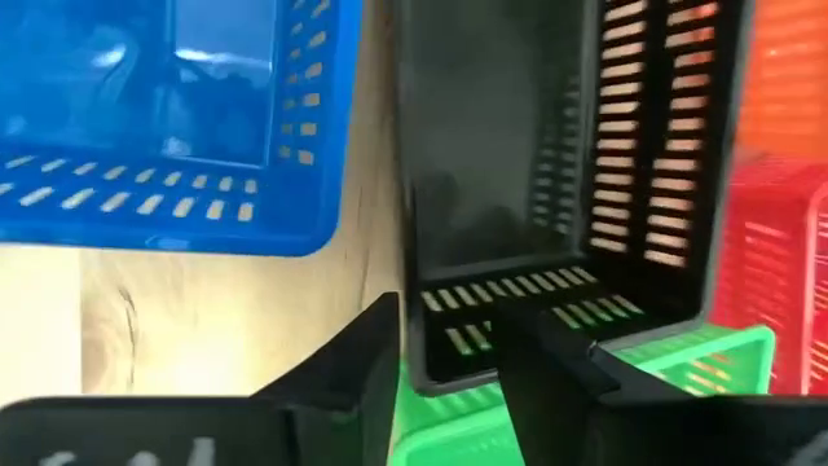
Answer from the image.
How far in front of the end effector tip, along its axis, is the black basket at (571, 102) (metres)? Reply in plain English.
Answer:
The black basket at (571, 102) lies ahead of the gripper tips, along the gripper axis, by 0.087 metres.
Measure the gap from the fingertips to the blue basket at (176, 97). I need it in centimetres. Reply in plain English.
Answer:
The distance separating the blue basket at (176, 97) from the fingertips is 10.3 centimetres.
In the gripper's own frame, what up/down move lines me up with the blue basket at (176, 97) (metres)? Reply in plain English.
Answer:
The TCP, moving up or down in the tool frame to center on the blue basket at (176, 97), needs to go 0.050 metres up.
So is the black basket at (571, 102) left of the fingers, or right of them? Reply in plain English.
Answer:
To reach the black basket at (571, 102), the hand has to go right.
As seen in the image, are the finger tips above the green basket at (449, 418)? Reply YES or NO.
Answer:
YES.
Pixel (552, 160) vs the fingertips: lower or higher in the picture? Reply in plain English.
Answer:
In the picture, pixel (552, 160) appears higher than the fingertips.
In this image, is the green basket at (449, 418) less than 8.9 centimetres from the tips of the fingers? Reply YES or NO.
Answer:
YES.
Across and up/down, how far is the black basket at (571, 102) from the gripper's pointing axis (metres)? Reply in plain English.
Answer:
In the end effector's frame, pointing the fingers straight at the black basket at (571, 102) calls for a shift of 0.056 metres right and 0.046 metres up.
